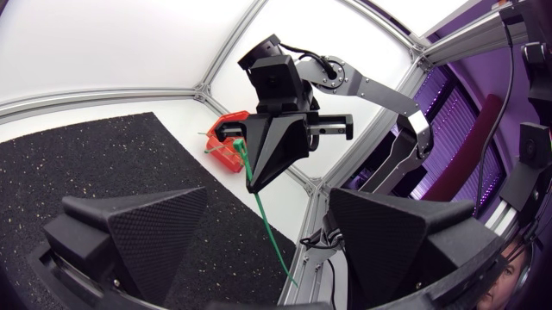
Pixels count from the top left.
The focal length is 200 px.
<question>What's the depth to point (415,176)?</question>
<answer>152.3 centimeters</answer>
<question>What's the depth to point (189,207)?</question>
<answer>9.3 centimeters</answer>
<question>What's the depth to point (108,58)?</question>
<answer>38.4 centimeters</answer>
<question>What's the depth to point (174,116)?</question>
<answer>64.0 centimeters</answer>
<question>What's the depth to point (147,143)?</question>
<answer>43.3 centimeters</answer>
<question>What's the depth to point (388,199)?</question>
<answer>6.6 centimeters</answer>
